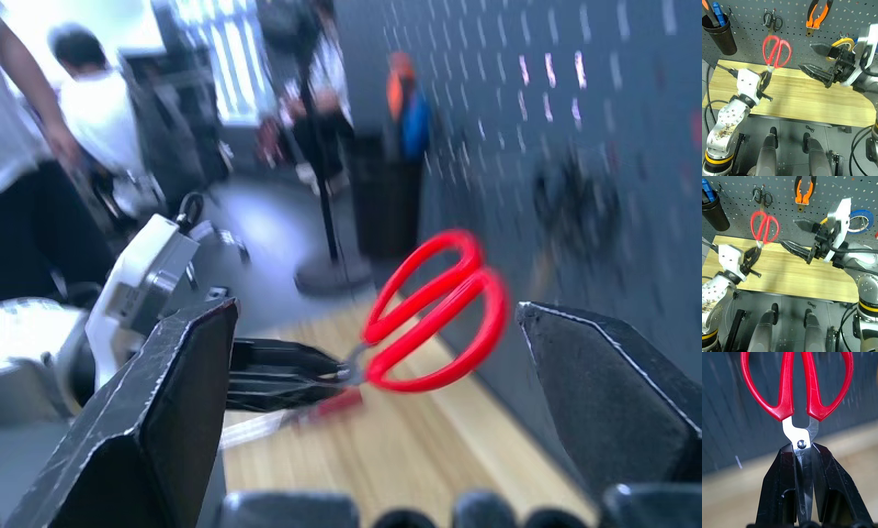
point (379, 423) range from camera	43 cm
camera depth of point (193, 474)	7 cm
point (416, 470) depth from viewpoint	38 cm
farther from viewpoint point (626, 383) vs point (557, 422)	Point (557, 422)
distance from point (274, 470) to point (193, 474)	36 cm
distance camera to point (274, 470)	40 cm
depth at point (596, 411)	8 cm
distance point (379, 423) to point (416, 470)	7 cm
